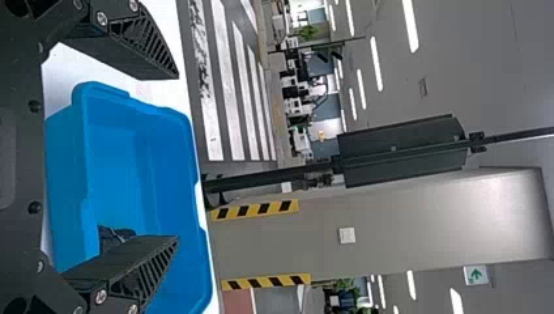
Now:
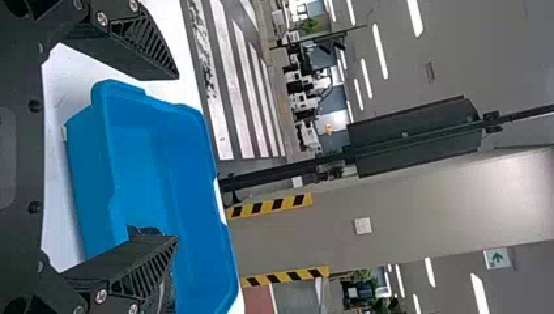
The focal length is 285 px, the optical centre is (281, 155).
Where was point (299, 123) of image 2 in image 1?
[292, 128]
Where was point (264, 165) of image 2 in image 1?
[254, 168]
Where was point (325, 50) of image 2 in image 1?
[323, 58]
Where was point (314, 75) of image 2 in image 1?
[310, 82]
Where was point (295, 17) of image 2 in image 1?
[296, 23]
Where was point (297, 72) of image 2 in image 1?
[293, 78]
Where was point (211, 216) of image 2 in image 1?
[189, 220]
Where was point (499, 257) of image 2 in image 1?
[478, 273]
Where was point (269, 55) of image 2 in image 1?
[267, 59]
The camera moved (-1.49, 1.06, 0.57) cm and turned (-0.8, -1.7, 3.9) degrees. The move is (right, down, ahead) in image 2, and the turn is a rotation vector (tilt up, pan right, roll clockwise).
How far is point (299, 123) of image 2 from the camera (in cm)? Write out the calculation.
In image 1: (292, 128)
Lens distortion: small
With the camera's turn undone = (292, 128) rotated by (0.8, 1.7, -3.9) degrees = (298, 123)
Shift in x = 298 - 299 = -1 px, too small to triangulate
Depth ≈ 960.7 cm
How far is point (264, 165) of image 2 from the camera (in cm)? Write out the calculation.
In image 1: (254, 168)
Lens distortion: small
With the camera's turn undone = (254, 168) rotated by (0.8, 1.7, -3.9) degrees = (263, 166)
Shift in x = 263 - 264 = -1 px, too small to triangulate
Depth ≈ 454.1 cm
